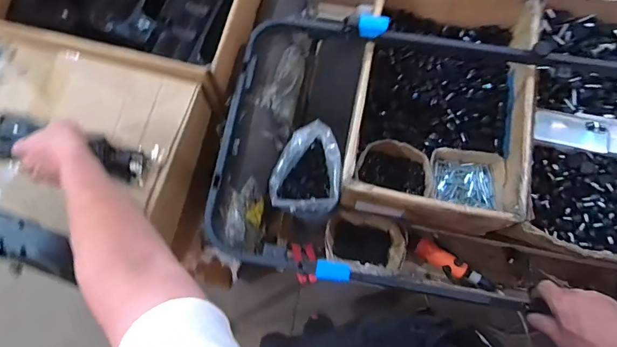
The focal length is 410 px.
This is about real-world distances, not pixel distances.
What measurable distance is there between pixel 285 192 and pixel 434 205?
0.987ft

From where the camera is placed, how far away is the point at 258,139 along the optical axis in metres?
0.802

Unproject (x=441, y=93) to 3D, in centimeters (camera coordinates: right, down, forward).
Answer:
(31.8, -19.1, 98.0)

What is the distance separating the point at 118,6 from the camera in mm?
887

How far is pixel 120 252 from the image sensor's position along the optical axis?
1.393 ft

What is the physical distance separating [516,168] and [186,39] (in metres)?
0.738

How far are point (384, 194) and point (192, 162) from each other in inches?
15.37

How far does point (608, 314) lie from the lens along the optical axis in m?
0.522

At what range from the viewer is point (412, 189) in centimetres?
88.8

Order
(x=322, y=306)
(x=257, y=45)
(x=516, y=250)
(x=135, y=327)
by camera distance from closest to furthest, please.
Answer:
(x=135, y=327) → (x=257, y=45) → (x=516, y=250) → (x=322, y=306)

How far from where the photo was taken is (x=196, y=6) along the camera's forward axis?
0.942 m

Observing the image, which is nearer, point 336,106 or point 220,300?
point 336,106

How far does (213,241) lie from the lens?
0.719m

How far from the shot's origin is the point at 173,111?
771 millimetres

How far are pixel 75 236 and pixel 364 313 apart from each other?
1202 millimetres

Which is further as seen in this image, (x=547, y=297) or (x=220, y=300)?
(x=220, y=300)

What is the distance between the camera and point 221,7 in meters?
0.939

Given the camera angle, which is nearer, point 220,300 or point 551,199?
point 551,199

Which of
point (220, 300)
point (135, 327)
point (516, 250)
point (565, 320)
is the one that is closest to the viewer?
point (135, 327)

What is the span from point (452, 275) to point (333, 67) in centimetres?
55.8

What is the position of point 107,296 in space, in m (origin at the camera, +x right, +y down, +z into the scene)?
(-0.199, 0.121, 0.407)

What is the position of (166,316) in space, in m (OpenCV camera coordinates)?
(-0.121, 0.122, 0.351)

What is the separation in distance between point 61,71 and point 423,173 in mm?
765
